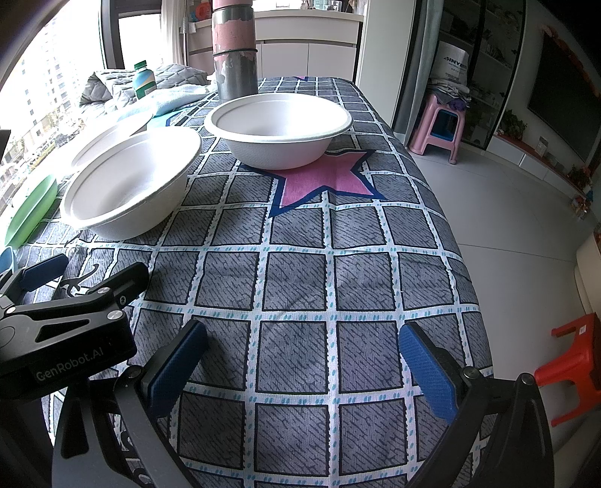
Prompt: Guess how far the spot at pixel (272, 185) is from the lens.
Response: 22.1 centimeters.

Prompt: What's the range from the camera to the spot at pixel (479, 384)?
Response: 5.8 centimeters.

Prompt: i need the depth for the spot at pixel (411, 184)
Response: 22.6 centimeters.

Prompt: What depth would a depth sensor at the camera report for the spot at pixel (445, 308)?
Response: 14.6 centimeters.

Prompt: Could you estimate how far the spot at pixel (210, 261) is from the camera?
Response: 16.8 centimeters.

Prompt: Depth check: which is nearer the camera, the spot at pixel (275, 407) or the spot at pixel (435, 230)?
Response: The spot at pixel (275, 407).

